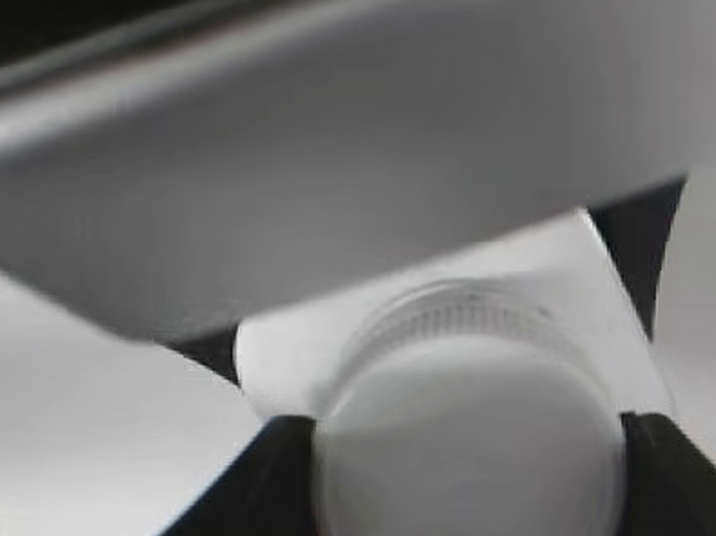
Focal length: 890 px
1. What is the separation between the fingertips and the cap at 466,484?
1.2 centimetres.
